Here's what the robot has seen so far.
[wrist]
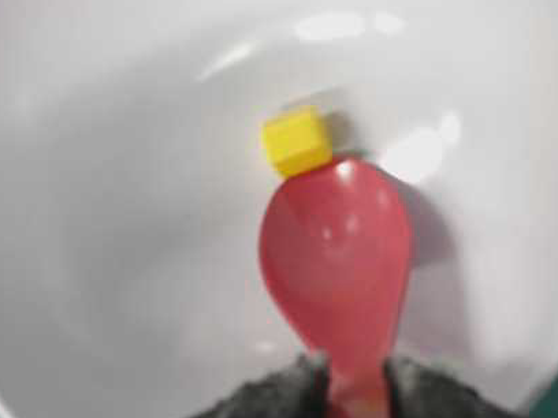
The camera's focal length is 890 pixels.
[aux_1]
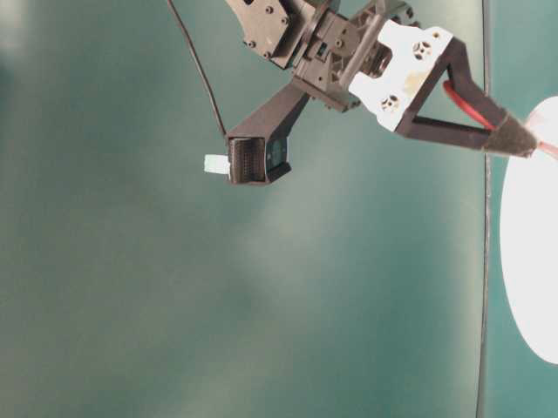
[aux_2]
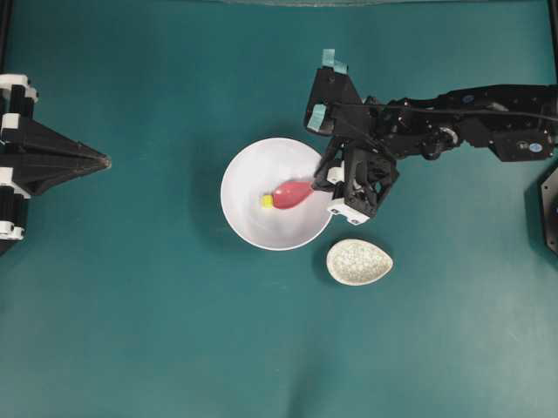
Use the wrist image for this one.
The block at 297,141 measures 1.6 centimeters across.
